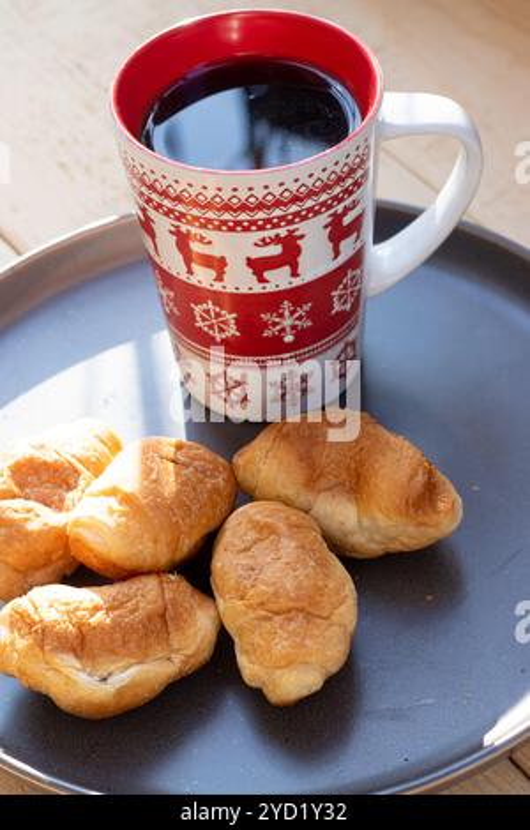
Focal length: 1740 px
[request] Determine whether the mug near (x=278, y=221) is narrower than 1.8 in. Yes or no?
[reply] No
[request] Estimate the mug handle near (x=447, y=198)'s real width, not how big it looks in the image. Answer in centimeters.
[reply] 3.9 cm
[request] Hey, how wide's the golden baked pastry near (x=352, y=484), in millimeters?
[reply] 44 mm
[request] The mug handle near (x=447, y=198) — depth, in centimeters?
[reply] 62.4 cm
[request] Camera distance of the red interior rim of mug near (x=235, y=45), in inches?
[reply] 24.2 in
